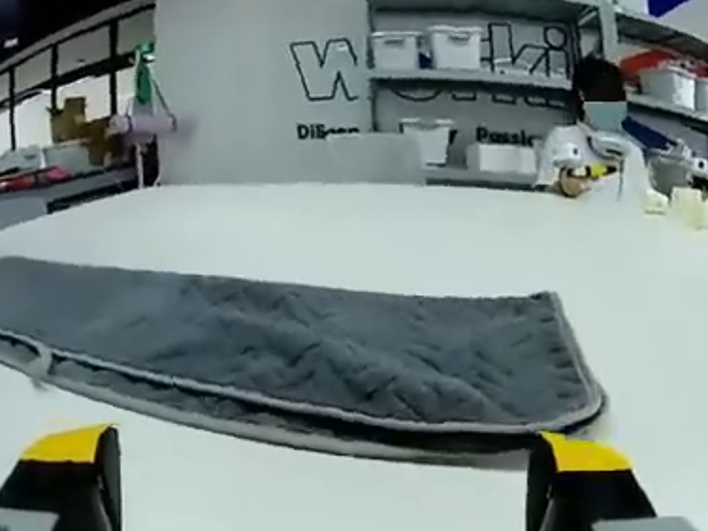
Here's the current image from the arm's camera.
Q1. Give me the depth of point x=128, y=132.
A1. roughly 2.15 m

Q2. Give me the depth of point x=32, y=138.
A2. roughly 3.64 m

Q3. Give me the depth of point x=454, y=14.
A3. roughly 2.31 m

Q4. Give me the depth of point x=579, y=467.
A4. roughly 0.08 m

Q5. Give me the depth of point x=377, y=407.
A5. roughly 0.20 m

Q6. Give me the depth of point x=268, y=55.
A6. roughly 2.59 m

